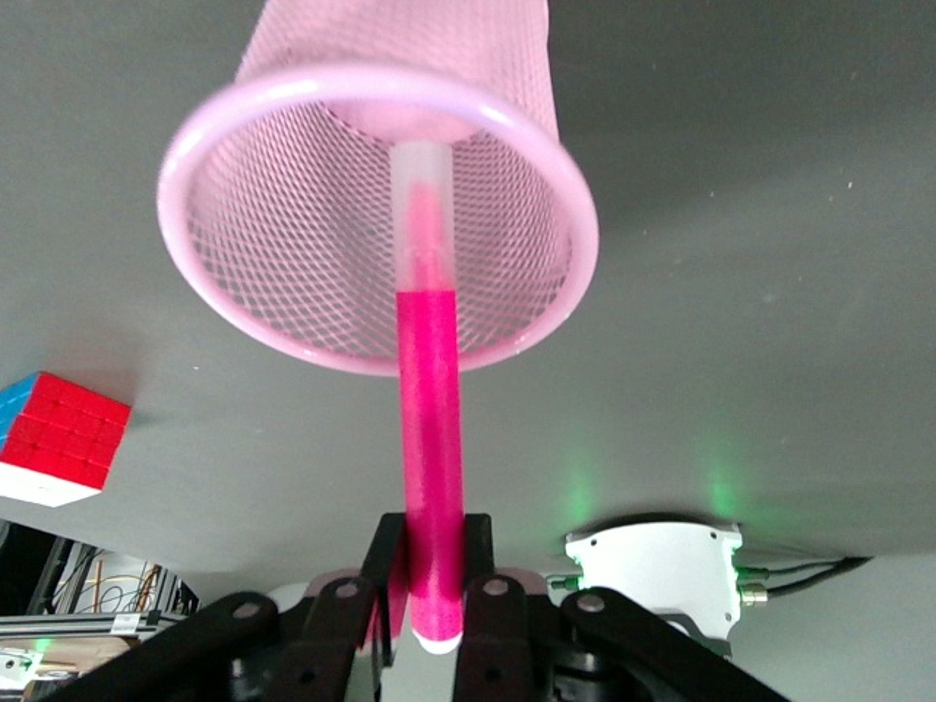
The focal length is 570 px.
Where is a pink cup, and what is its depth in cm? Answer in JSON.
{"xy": [293, 242], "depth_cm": 15.6}
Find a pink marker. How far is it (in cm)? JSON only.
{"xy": [432, 439], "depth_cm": 13.5}
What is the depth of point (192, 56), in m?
0.180
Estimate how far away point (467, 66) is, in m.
0.092
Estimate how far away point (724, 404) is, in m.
0.373
